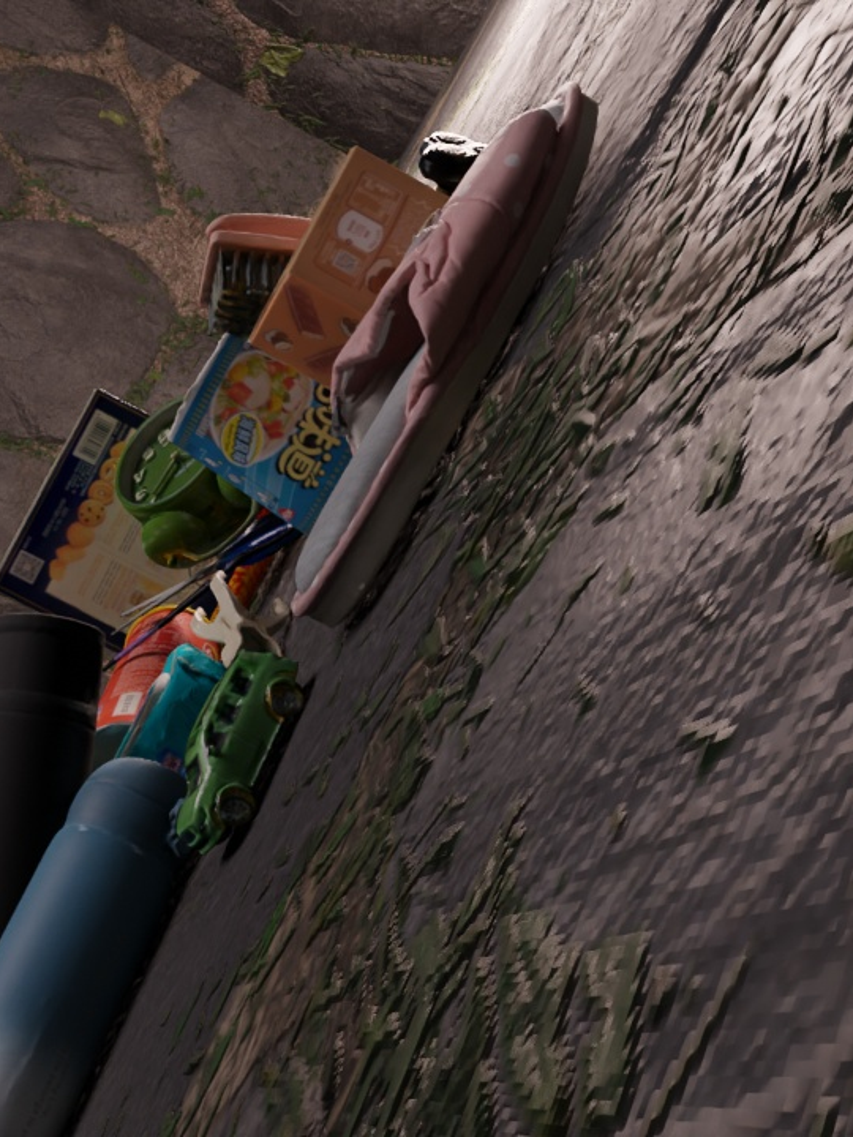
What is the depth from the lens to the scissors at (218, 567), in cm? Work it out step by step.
Edges: (136, 619), (277, 516)
Physical size across the view ≈ 11.9 cm
Size in the image = √((277 - 136)² + (619 - 516)²) = 175 px
Focal length ≈ 1450 px
Depth = focal length · physical size / size in the image = 1450 · 11.9 / 175 = 98.6 cm
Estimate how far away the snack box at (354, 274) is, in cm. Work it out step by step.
Edges: (400, 169), (290, 366)
Physical size across the view ≈ 12.0 cm
Size in the image = √((400 - 290)² + (366 - 169)²) = 226 px
Depth = focal length · physical size / size in the image = 1450 · 12.0 / 226 = 77.0 cm
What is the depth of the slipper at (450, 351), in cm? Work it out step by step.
Edges: (577, 86), (292, 615)
Physical size across the view ≈ 26.0 cm
Size in the image = √((577 - 292)² + (615 - 86)²) = 601 px
Depth = focal length · physical size / size in the image = 1450 · 26.0 / 601 = 62.7 cm
